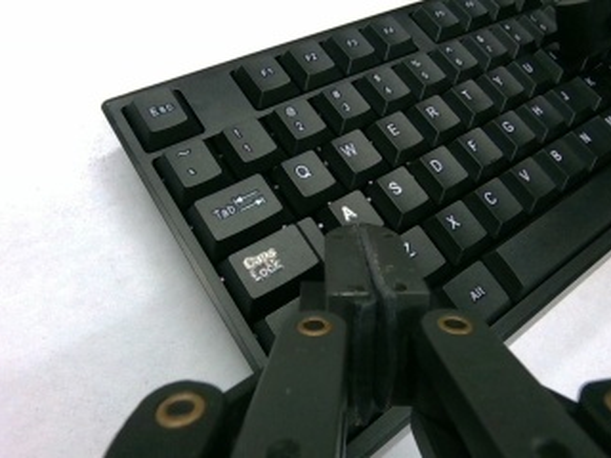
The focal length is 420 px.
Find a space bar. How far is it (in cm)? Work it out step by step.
Location: (543, 247)
Edge pixels: (577, 192), (605, 228)
Size in the image = sqrt((605 - 577)**2 + (228 - 192)**2) = 46 px
True size ~ 1.6 cm
Distance = focal length * true size / size in the image = 420 * 1.6 / 46 = 14.6 cm
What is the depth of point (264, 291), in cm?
10.9
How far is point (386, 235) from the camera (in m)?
0.095
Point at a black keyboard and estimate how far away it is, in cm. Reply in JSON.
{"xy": [419, 123], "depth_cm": 15.0}
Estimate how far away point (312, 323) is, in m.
0.071
